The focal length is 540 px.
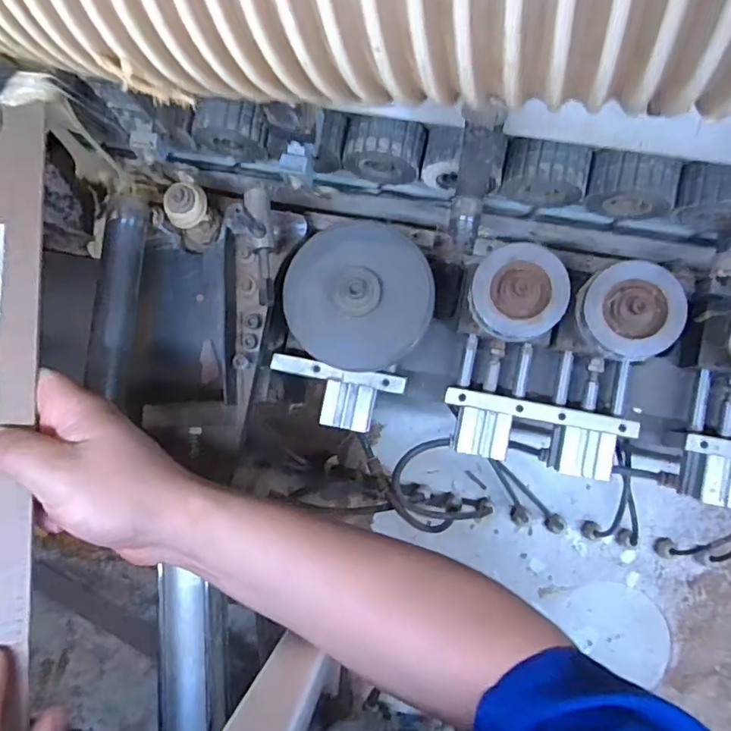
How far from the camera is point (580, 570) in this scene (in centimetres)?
63.9

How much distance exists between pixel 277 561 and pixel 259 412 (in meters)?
0.360

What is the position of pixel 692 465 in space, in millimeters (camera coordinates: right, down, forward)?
(286, 88, 472)

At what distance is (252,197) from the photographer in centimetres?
43.3

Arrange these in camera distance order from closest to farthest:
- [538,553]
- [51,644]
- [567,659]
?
[567,659], [538,553], [51,644]

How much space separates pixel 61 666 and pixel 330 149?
2.402 feet

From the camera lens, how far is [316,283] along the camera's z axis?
0.438 m

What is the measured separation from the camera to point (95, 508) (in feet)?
0.924

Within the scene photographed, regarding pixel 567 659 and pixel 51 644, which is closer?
pixel 567 659

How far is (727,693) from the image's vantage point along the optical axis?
2.034ft

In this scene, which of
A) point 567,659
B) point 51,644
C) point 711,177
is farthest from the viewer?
point 51,644

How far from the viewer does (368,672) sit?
12.81 inches

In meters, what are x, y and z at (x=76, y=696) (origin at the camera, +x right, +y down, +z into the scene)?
(-0.372, 0.426, 0.695)

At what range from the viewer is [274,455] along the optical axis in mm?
668

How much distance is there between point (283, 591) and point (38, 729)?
0.139m

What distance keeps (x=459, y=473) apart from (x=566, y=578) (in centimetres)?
17.5

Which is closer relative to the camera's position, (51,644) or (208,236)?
(208,236)

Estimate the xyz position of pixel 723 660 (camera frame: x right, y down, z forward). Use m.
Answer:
(0.411, 0.338, 0.620)

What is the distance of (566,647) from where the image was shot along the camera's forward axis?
32.1cm

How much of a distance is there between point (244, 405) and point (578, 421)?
0.954 ft

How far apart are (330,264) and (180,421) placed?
17.5 centimetres

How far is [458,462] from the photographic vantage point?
2.151 feet

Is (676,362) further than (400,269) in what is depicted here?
Yes
